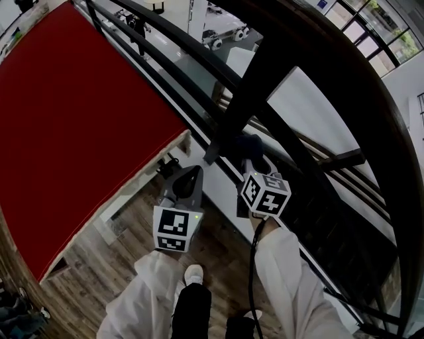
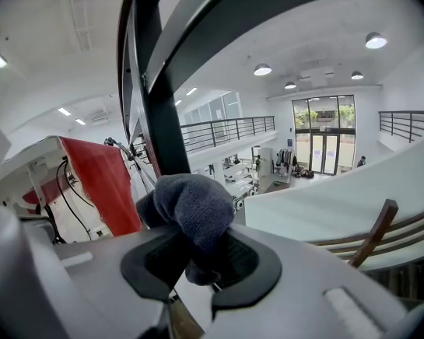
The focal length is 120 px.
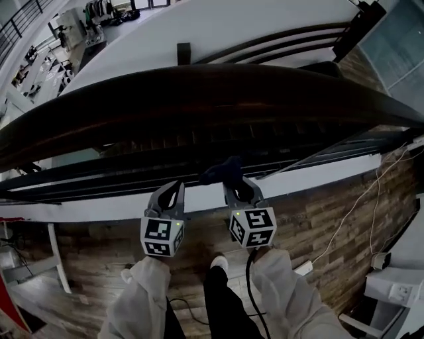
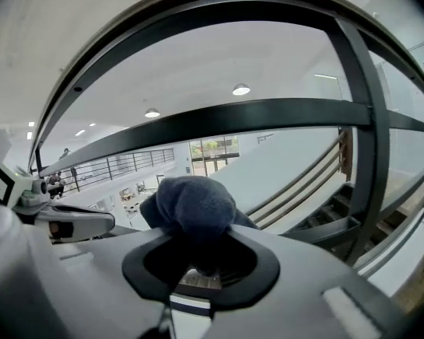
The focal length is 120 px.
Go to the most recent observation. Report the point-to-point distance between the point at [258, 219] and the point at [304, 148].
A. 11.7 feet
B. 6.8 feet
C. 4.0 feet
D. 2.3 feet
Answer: C. 4.0 feet
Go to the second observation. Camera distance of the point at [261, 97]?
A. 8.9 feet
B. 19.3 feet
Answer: B. 19.3 feet
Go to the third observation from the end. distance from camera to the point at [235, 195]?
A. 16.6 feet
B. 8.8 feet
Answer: A. 16.6 feet
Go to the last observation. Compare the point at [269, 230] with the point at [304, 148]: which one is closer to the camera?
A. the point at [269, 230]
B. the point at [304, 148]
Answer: B. the point at [304, 148]
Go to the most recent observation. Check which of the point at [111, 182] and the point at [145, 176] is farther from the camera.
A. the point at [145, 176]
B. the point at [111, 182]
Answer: A. the point at [145, 176]
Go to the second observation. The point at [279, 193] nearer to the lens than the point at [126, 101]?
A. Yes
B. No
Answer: B. No
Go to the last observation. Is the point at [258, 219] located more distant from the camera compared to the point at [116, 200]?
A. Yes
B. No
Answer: B. No
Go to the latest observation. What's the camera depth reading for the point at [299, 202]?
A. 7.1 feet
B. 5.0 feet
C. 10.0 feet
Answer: B. 5.0 feet
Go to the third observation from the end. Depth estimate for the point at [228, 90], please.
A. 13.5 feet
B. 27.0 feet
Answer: A. 13.5 feet
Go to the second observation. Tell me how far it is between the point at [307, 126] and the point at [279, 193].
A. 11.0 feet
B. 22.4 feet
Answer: B. 22.4 feet
